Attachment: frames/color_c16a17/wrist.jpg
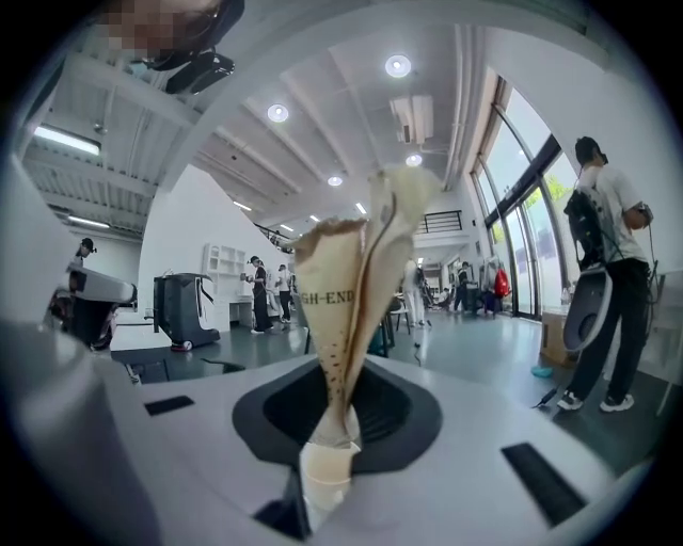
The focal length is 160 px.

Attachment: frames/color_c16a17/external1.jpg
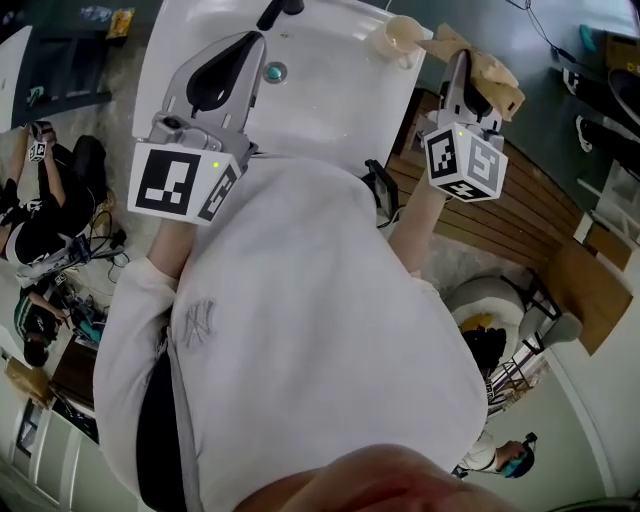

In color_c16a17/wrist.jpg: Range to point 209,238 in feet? roughly 10.2 ft
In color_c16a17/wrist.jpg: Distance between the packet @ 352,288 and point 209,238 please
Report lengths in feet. roughly 14.7 ft
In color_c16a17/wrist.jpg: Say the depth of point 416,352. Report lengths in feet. roughly 6.1 ft
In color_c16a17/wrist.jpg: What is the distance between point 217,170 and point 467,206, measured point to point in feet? roughly 34.0 ft
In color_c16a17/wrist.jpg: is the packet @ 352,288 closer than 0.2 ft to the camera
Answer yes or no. no
